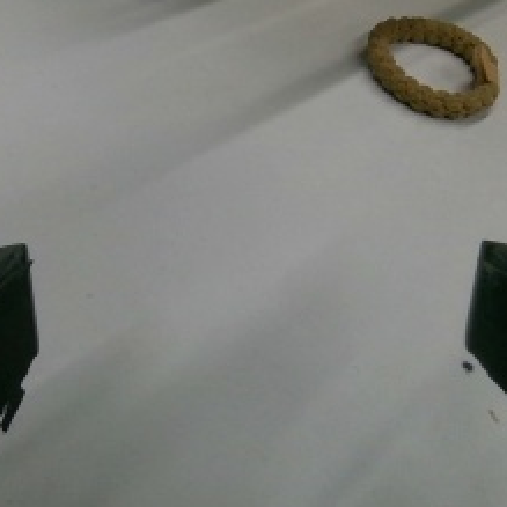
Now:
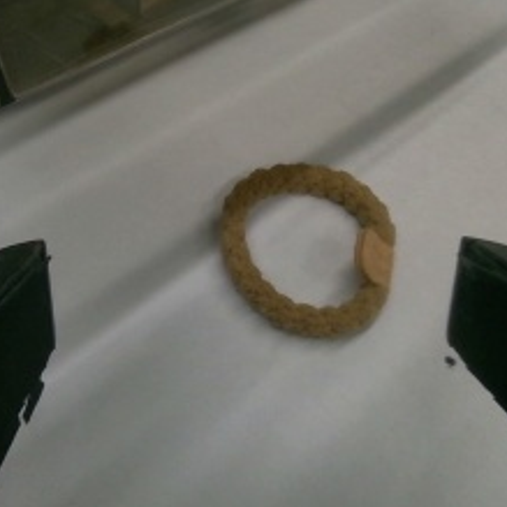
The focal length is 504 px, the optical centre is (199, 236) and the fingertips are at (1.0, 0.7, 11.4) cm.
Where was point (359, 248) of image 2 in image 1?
[477, 58]
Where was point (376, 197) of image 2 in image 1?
[479, 40]
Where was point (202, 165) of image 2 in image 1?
[343, 22]
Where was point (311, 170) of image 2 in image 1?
[428, 22]
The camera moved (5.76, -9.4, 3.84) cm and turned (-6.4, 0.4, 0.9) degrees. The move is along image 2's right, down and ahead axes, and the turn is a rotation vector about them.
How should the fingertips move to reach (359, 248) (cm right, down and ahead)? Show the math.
In image 1: (477, 58)
Lens distortion: small
Corrected for the turn = (477, 58) rotated by (6.4, -0.4, -0.9) degrees = (482, -12)
Shift in y = -12 - 248 = -260 px
Pixels from centre = -12 - 236 = -248 px
Depth = (focal length · move down - pixels from centre · move ahead) / shift = (504 · (-9.4) - (-248) · 3.84) / (-260) = (-4737.6 - (-952.32)) / (-260) = -3785.28 / (-260) = 14.6 cm
Right of the camera = (x - centre x) · depth / focal length = (359 - 199) · 14.6 / 504 = 4.6 cm
Down from the camera = (y - centre y) · depth / focal length = (248 - 236) · 14.6 / 504 = 0.3 cm
Offset = (right, down, depth) - fingertips = (4.6, 0.3, 14.6) - (1.0, 0.7, 11.4) = (3.6, -0.4, 3.2) cm
Would the fingertips close on that exact spot? no
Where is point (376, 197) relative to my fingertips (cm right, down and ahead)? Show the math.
In image 1: (479, 40)
Lens distortion: small
Corrected for the turn = (479, 40) rotated by (6.4, -0.4, -0.9) degrees = (485, -32)
Shift in y = -32 - 197 = -229 px
Pixels from centre = -32 - 236 = -268 px
Depth = (focal length · move down - pixels from centre · move ahead) / shift = (504 · (-9.4) - (-268) · 3.84) / (-229) = (-4737.6 - (-1029.12)) / (-229) = -3708.48 / (-229) = 16.2 cm
Right of the camera = (x - centre x) · depth / focal length = (376 - 199) · 16.2 / 504 = 5.7 cm
Down from the camera = (y - centre y) · depth / focal length = (197 - 236) · 16.2 / 504 = -1.3 cm
Offset = (right, down, depth) - fingertips = (5.7, -1.3, 16.2) - (1.0, 0.7, 11.4) = (4.7, -2.0, 4.8) cm
Would the fingertips close on that exact spot? no
